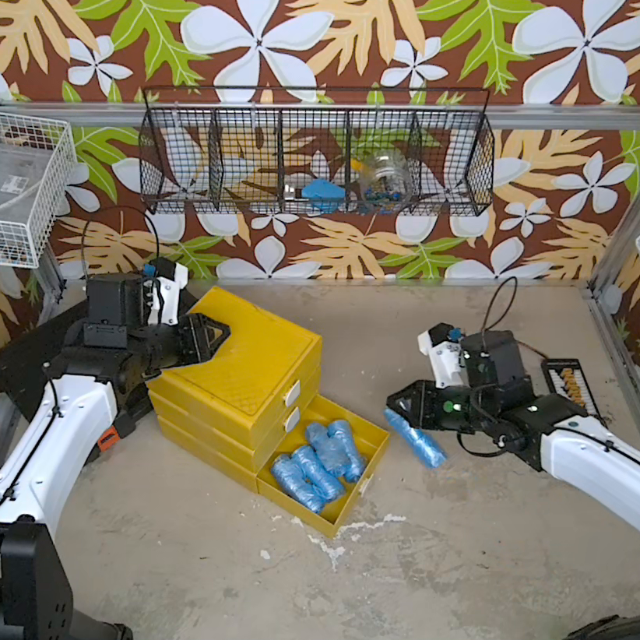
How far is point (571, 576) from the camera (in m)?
0.85
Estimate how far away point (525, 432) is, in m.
0.62
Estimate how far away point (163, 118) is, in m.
0.94
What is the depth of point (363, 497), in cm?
91.6
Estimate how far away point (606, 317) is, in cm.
124.8
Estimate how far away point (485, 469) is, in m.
0.96
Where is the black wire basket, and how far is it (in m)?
(247, 149), 0.982 m
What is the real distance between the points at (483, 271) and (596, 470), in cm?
76.7
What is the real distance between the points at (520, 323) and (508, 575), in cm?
52.5
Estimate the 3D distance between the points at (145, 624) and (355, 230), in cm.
79.6
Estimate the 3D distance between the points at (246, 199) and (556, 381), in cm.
67.8
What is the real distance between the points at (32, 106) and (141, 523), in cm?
71.0
